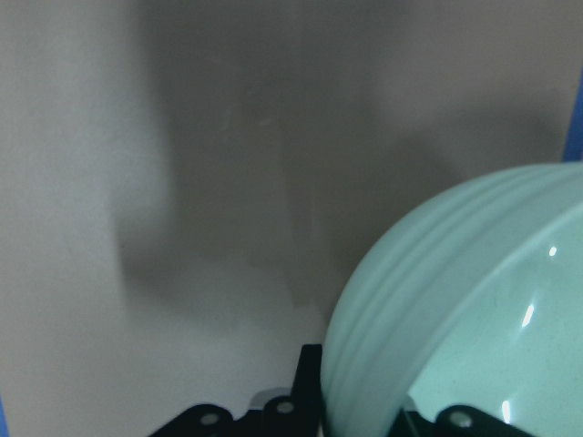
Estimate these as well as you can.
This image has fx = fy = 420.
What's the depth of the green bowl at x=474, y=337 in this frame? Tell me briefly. Looks like 16.3 centimeters.
